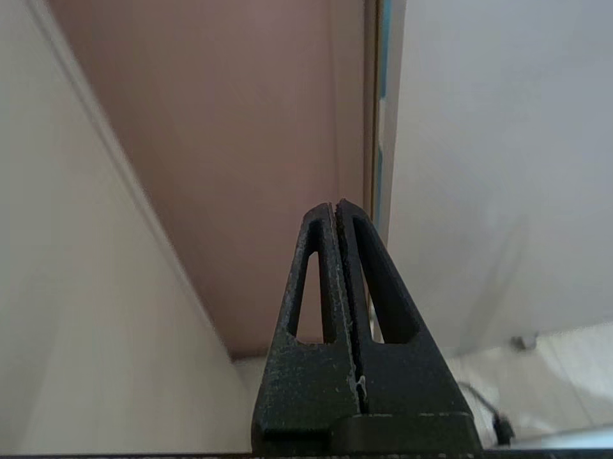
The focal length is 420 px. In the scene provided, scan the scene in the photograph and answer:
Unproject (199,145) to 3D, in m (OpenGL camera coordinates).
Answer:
(-0.161, 0.127, -0.618)

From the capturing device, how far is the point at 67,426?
311mm

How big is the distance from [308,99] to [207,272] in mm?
393

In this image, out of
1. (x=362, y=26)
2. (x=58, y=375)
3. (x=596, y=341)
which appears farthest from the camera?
(x=596, y=341)

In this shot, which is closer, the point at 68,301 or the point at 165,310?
the point at 68,301

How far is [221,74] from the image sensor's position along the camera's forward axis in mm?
554

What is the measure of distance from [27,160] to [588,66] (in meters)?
0.657

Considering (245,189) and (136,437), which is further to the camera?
(245,189)

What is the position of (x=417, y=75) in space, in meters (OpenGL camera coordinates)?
(0.140, 0.197, -0.532)

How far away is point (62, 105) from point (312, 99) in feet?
1.052

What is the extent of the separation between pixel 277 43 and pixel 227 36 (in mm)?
65

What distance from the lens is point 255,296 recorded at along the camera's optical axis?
2.848 ft

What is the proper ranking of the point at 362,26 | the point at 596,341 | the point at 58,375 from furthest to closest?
1. the point at 596,341
2. the point at 362,26
3. the point at 58,375

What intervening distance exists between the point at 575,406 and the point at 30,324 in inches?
39.84

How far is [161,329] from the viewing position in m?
0.544

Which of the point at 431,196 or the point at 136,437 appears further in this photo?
the point at 431,196

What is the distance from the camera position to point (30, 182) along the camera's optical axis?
329mm

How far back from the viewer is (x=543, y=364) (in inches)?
37.07

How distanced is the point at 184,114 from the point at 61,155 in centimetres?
22.8

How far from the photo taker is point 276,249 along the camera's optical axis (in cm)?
78.2

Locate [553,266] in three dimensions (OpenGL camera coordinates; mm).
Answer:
(488, -74, -826)

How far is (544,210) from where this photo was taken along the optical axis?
718 millimetres

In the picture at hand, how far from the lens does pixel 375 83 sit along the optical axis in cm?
55.0
